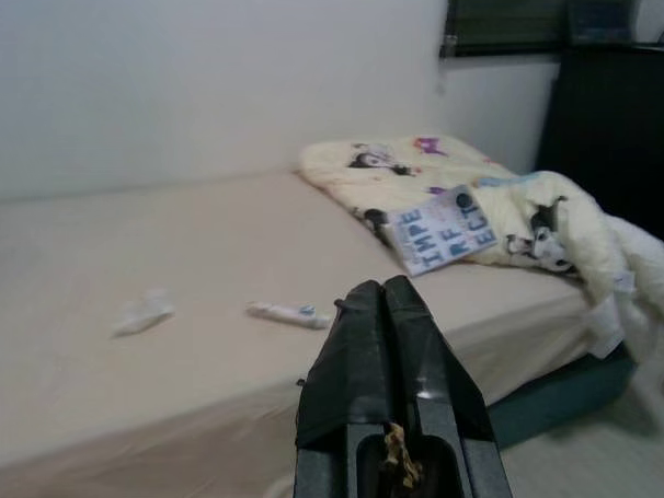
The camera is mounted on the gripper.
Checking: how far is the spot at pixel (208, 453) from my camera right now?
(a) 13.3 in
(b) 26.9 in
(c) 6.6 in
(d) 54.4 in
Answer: (b)
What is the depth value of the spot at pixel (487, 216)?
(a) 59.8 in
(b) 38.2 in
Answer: (b)
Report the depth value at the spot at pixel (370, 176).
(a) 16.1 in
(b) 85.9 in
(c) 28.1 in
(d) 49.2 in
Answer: (d)
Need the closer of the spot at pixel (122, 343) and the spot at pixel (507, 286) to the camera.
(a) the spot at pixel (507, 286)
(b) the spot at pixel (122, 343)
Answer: (b)
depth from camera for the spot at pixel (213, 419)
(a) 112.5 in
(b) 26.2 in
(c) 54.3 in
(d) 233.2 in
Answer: (b)
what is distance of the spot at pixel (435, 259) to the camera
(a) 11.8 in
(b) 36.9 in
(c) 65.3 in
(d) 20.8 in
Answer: (b)
